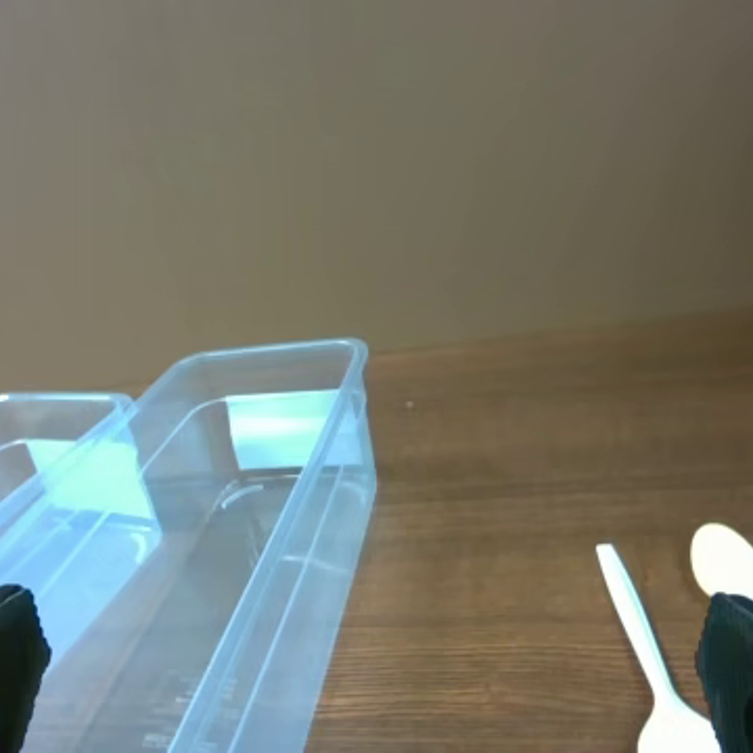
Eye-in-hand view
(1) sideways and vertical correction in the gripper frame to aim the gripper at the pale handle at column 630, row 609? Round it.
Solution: Shift 12 cm to the right and 16 cm down.
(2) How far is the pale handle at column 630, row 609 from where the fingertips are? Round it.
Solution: Distance is 27 cm.
